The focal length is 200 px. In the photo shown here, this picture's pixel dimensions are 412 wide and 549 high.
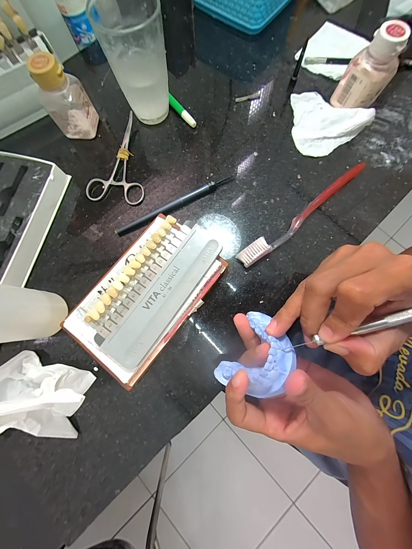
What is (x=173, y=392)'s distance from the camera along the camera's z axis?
196 mm

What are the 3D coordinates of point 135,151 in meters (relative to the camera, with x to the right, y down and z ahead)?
(-0.091, -0.159, 0.256)

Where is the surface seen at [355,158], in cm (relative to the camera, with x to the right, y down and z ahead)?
(18.6, -14.5, 24.8)

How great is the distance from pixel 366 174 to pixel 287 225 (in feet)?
0.39

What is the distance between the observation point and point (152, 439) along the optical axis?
18.8 centimetres

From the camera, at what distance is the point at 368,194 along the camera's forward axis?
23.7cm

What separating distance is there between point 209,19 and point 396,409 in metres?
0.58

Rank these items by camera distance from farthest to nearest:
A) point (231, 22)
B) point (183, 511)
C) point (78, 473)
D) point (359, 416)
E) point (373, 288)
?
point (183, 511) → point (231, 22) → point (78, 473) → point (359, 416) → point (373, 288)

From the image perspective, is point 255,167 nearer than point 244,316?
No

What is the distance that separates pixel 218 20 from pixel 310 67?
16.1cm

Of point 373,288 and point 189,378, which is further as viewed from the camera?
point 189,378

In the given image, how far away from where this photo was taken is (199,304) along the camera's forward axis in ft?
0.66

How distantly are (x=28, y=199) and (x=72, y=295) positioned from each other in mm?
116

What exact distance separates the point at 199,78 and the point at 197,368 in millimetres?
376

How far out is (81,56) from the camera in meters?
0.31

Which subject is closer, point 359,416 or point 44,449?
point 359,416

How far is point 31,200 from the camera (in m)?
0.22

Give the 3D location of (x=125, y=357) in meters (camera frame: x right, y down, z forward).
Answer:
(-0.072, 0.074, 0.178)

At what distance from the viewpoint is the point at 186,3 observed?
1.094ft

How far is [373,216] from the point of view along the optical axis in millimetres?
231

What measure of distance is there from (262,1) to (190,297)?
39.7 centimetres

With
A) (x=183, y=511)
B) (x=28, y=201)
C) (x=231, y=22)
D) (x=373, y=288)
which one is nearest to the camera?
(x=373, y=288)

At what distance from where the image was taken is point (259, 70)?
0.28m
